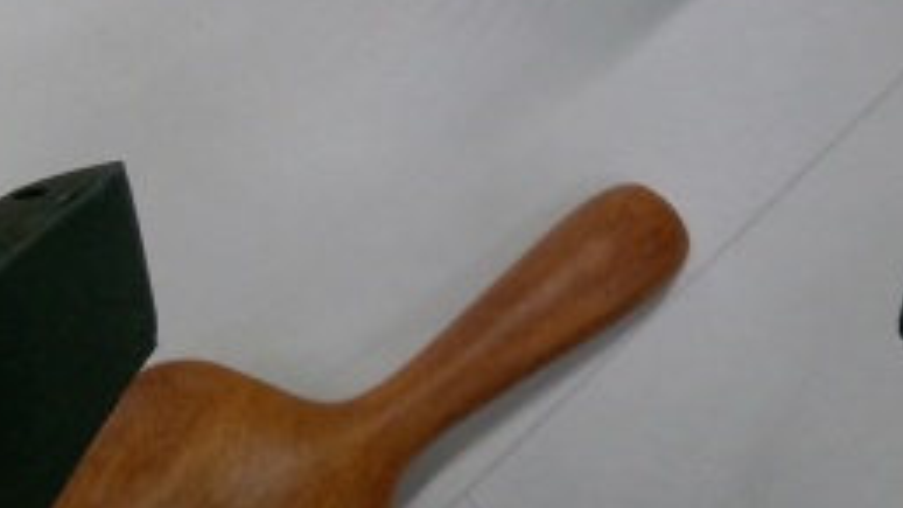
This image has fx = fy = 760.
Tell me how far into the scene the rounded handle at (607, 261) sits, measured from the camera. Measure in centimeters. 18.7
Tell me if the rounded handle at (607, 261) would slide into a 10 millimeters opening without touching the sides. No.
